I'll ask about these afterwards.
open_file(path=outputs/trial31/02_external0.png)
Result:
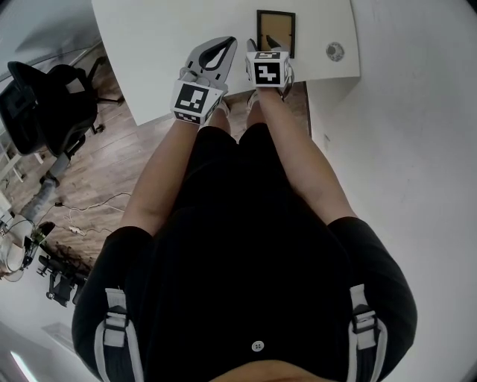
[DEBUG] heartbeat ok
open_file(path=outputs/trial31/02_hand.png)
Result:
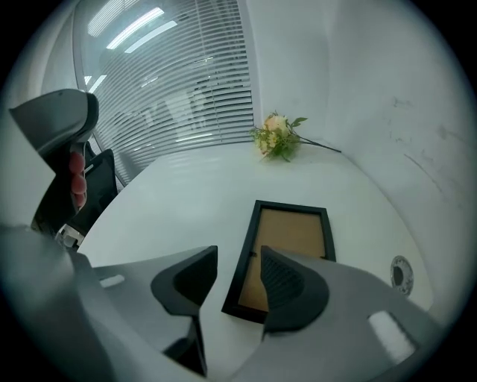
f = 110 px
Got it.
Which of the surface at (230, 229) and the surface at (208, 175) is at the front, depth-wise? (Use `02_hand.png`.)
the surface at (230, 229)
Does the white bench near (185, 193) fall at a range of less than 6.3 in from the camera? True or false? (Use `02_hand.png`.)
false
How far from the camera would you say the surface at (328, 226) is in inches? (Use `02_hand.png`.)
around 5 in
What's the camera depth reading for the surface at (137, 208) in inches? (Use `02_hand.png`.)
around 9 in
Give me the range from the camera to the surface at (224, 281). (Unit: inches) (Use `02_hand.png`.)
around 4 in
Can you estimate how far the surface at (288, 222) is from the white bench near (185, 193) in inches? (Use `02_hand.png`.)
around 9 in
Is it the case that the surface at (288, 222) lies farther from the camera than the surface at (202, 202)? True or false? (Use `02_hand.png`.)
false
